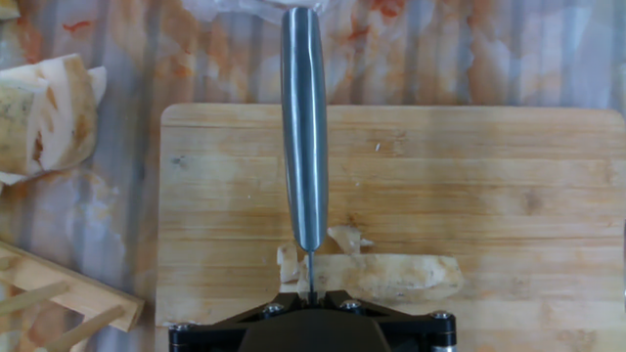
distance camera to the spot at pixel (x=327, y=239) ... 31.6 cm
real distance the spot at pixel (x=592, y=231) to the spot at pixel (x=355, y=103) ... 19.5 cm
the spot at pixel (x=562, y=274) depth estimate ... 31.6 cm
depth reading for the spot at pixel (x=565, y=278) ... 31.6 cm
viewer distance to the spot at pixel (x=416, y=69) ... 34.2 cm
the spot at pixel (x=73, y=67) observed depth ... 30.1 cm
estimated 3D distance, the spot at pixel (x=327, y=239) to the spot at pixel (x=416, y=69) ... 14.8 cm
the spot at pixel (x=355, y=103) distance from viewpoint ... 34.0 cm
